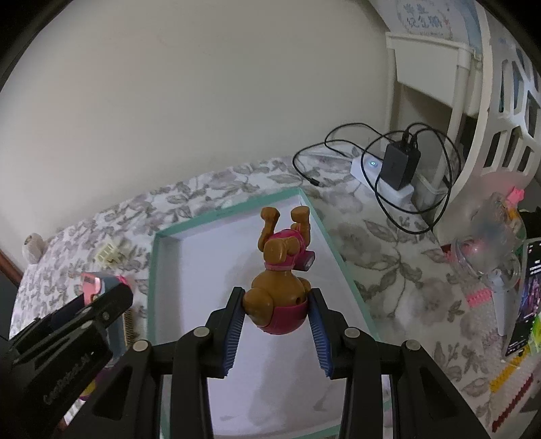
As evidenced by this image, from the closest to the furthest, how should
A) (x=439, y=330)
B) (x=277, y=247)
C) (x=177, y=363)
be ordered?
(x=177, y=363) < (x=277, y=247) < (x=439, y=330)

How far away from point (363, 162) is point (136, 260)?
410 mm

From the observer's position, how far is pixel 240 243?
274mm

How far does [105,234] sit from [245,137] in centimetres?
37.6

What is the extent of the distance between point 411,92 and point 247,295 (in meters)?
0.553

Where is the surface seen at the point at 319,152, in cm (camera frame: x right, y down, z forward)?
(9.9, -13.9, 40.5)

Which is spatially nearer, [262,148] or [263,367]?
[263,367]

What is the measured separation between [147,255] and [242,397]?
25.2cm

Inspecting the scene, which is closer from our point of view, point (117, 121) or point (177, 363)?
point (177, 363)

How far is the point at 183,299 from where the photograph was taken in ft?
0.750

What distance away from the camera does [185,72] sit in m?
0.301

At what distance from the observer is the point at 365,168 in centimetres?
31.0

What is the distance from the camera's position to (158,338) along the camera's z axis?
0.604 ft

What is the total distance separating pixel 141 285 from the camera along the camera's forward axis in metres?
0.253

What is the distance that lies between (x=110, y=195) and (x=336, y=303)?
57.7 cm

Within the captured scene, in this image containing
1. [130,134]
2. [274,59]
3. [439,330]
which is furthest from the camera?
[130,134]

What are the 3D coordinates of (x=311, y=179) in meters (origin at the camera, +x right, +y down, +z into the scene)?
(0.067, -0.066, 0.338)

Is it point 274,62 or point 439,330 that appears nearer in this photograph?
point 439,330

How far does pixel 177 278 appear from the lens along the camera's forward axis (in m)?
0.251

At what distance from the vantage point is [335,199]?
0.309 meters

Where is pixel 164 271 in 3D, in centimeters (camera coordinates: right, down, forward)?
(-14.9, 7.0, 25.8)

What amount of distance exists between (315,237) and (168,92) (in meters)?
0.383

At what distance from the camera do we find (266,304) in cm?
9.9
